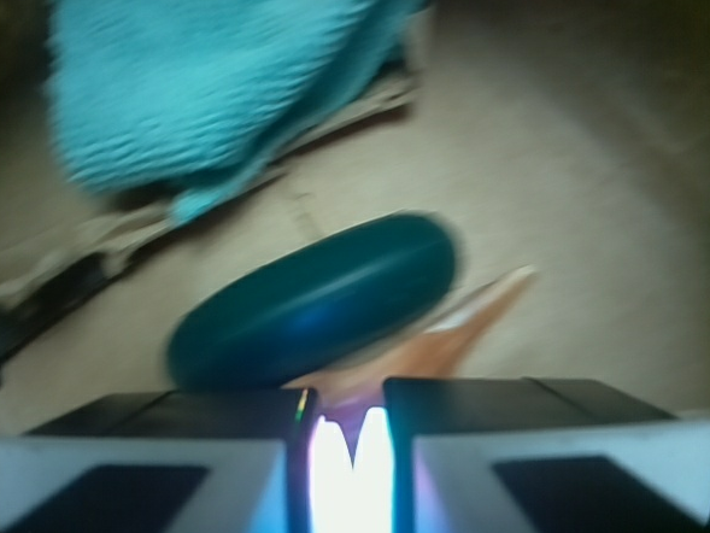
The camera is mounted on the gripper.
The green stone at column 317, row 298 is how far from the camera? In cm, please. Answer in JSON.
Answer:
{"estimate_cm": 8.2}
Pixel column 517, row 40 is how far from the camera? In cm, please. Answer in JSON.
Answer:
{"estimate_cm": 11.2}
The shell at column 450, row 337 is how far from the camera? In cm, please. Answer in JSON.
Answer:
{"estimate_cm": 9.9}
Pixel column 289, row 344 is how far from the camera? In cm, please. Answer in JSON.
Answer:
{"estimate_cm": 8.1}
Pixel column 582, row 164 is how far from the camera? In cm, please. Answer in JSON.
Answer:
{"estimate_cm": 10.8}
